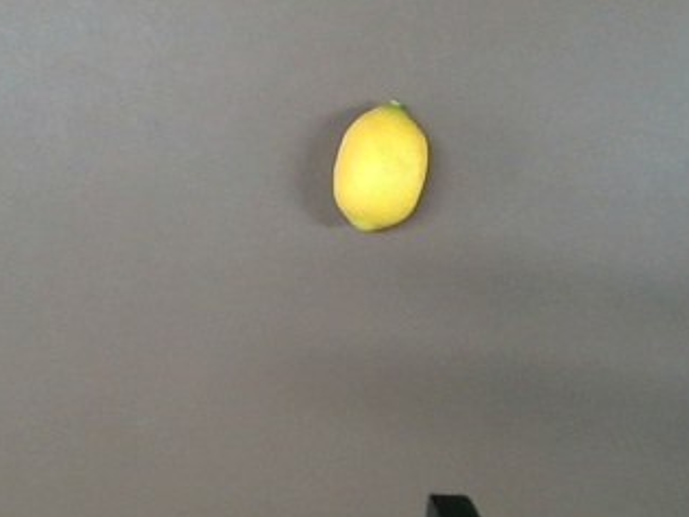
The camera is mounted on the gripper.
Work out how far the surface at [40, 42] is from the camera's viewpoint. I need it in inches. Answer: 23.5 inches
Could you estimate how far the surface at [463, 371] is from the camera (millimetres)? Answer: 655 millimetres
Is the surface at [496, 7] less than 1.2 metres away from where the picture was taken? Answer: Yep
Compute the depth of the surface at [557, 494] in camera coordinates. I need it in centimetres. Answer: 67.2 centimetres
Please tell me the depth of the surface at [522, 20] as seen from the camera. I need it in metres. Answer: 0.627 metres
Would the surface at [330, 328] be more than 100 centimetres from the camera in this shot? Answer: Nope
